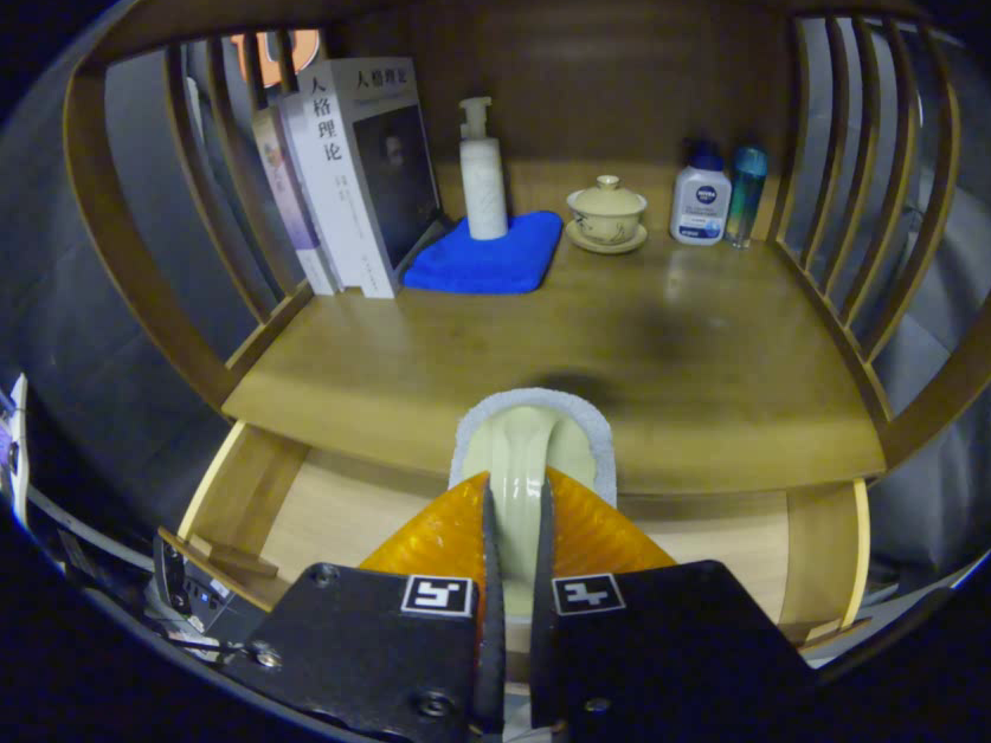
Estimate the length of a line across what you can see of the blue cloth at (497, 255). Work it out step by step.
Physical size ≈ 14.2 cm
Edges: (413, 265), (554, 249)
Size in pixels = √((554 - 413)² + (265 - 249)²) = 142 px
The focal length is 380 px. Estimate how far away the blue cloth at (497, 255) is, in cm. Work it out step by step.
Distance from the camera = focal length × physical size / size in pixels = 380 × 14.2 / 142 = 38.0 cm
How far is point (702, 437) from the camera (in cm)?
20.8
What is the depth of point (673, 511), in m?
0.29
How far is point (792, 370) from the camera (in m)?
0.24
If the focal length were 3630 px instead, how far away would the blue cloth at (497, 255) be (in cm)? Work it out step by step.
Distance from the camera = focal length × physical size / size in pixels = 3630 × 14.2 / 142 = 363.0 cm
